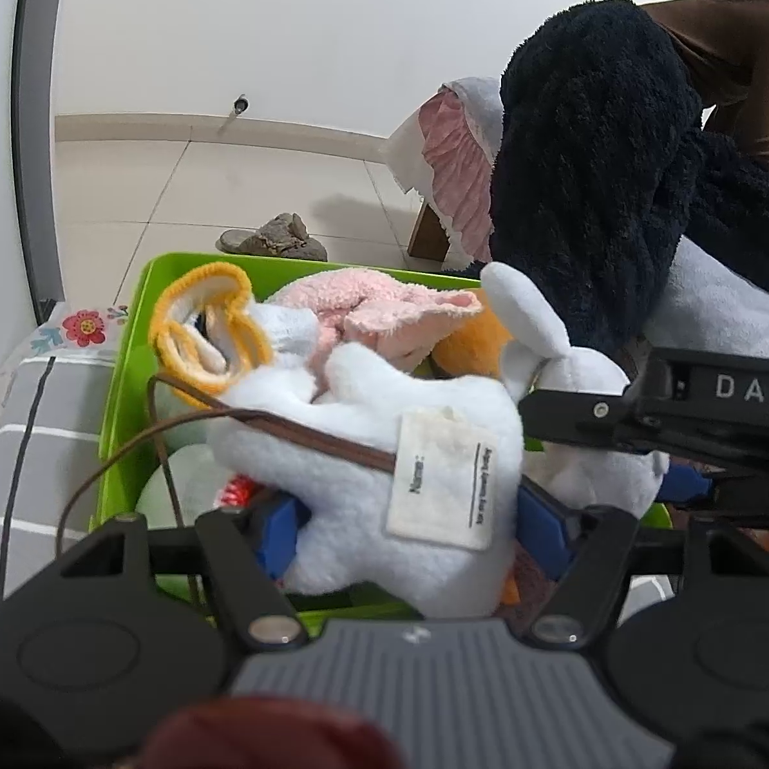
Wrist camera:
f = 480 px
Side to side, the width of the white tagged plush seen at (445, 473) is about 2.8 cm.
Measured from the camera, the white tagged plush seen at (445, 473) is 13.0 cm away.
